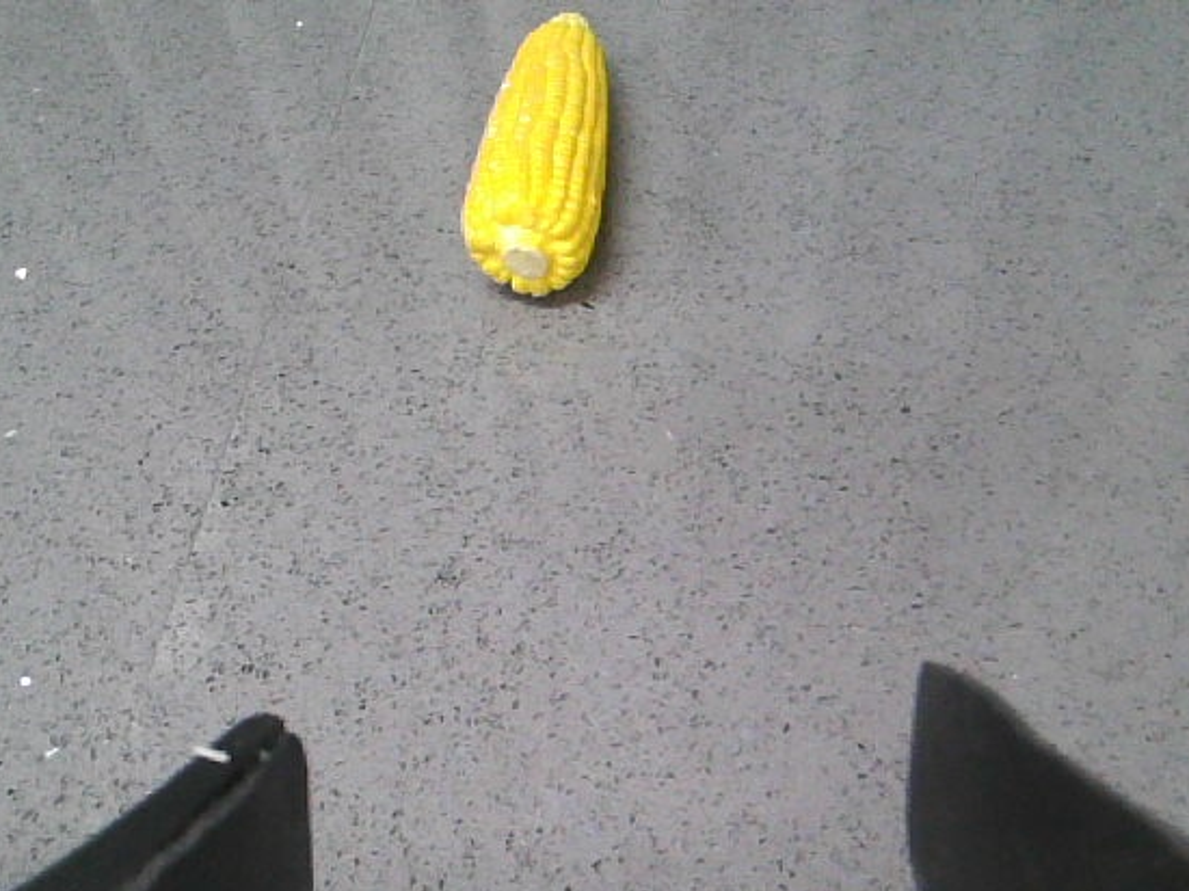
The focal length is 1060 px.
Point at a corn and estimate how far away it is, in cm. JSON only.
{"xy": [530, 210], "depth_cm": 38.8}
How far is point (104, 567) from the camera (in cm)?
34.2
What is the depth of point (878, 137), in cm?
48.0
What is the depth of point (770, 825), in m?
0.28
